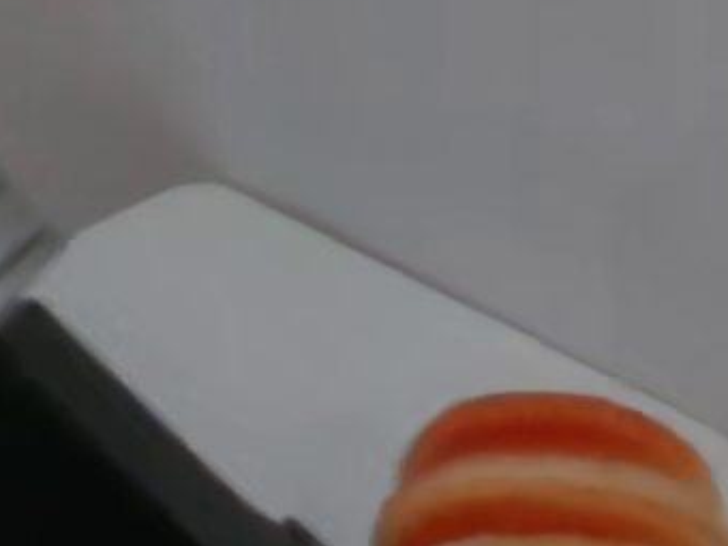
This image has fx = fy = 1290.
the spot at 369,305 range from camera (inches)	26.3
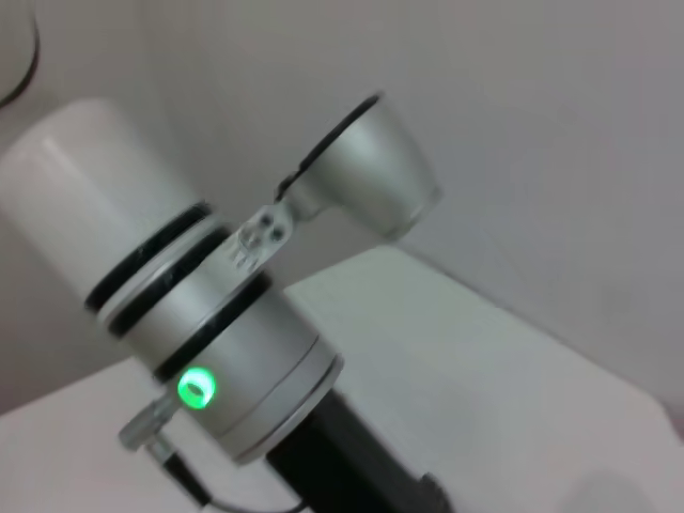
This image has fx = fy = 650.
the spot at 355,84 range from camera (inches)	27.7
